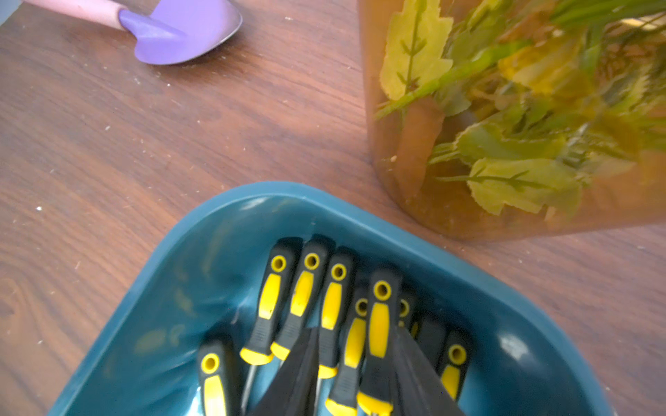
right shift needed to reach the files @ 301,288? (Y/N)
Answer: N.
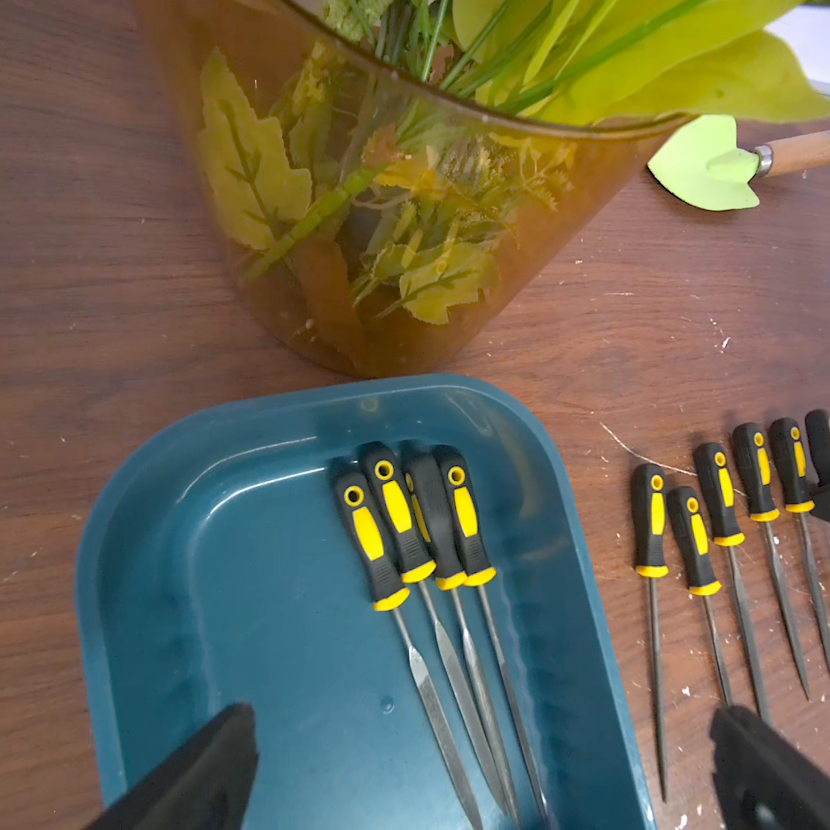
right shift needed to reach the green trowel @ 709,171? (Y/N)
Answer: Y.
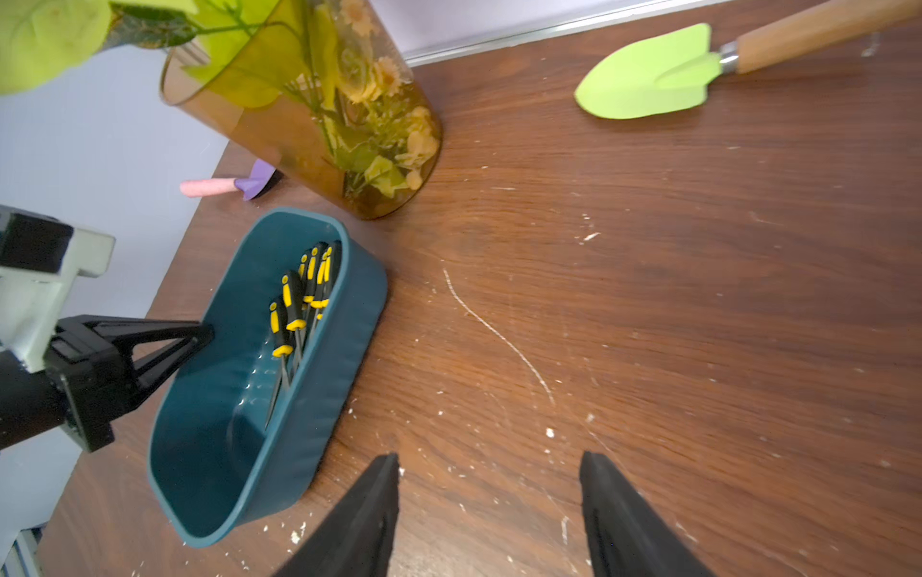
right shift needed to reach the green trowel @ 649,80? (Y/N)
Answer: Y.
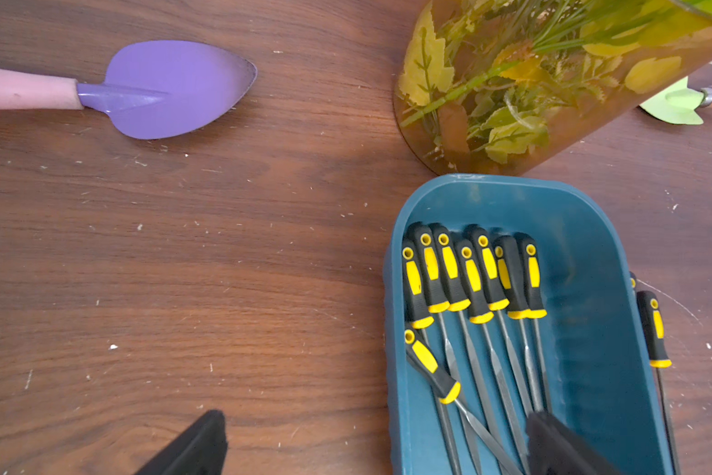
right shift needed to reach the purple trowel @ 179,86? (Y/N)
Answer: N.
